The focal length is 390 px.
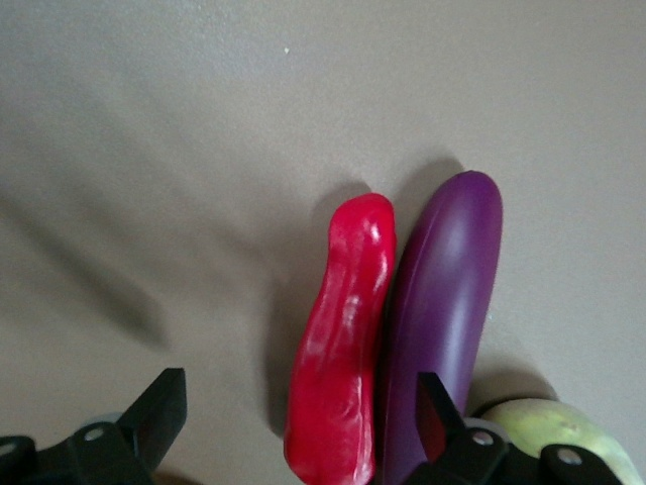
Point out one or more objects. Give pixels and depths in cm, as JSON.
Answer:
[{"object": "chili pepper", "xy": [338, 344], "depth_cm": 15.4}, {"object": "eggplant", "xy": [444, 302], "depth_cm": 15.1}]

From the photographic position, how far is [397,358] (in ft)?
0.528

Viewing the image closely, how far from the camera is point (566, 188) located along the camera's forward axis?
0.185m

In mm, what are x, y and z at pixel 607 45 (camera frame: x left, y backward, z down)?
(-122, -169, -87)

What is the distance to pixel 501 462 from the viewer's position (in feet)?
0.321

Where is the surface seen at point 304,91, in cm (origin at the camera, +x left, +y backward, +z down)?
(0.9, -15.5, -6.2)

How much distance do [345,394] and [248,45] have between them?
0.462ft

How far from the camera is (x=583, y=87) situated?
172 mm

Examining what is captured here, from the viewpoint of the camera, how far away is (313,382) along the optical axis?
0.158 m

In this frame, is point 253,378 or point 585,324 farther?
point 585,324

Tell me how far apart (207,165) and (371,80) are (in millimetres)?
75

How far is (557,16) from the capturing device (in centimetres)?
16.2

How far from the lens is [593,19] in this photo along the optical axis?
0.540 feet

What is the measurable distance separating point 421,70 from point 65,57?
0.135 meters

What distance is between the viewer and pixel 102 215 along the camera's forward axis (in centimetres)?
15.6

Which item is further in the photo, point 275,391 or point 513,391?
point 513,391

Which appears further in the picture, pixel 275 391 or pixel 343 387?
pixel 275 391

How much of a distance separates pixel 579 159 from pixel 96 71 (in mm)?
208
